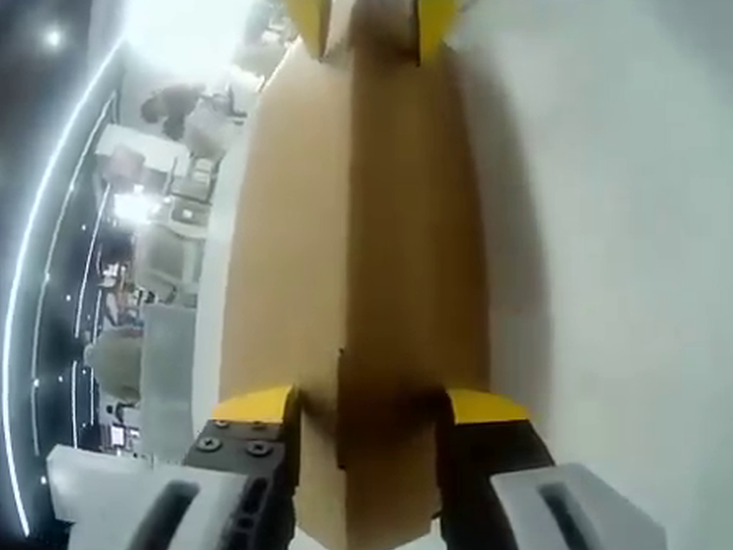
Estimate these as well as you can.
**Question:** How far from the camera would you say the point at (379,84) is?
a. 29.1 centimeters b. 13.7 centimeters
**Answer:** b

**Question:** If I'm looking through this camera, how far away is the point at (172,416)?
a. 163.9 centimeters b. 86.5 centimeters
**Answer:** b

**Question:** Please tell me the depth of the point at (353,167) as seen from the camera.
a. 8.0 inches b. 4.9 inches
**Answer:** b

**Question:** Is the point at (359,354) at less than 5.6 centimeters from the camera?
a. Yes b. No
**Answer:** b

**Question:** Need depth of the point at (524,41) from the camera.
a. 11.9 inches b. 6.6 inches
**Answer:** b

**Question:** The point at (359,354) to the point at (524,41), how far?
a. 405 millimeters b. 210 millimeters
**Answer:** b

